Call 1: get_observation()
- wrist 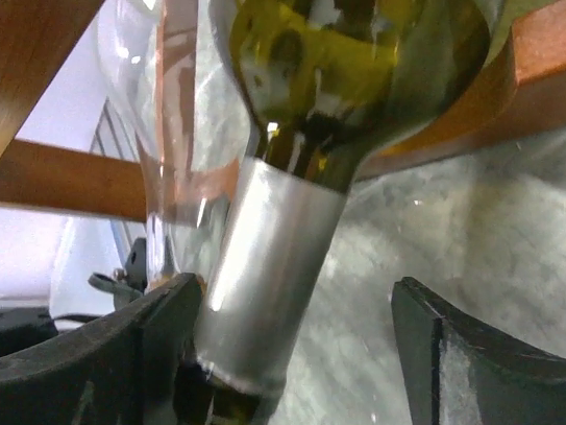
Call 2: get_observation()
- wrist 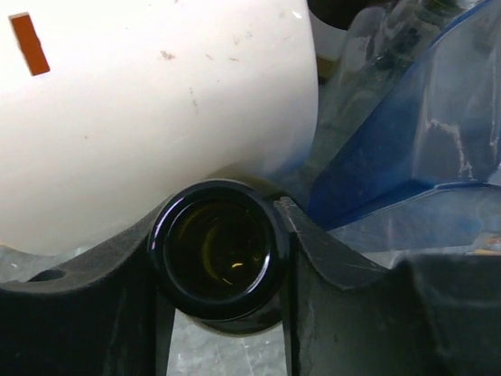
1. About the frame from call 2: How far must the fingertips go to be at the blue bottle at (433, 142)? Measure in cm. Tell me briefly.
Looks like 7.4 centimeters.
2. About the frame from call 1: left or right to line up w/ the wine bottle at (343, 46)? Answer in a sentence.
I'd say right.
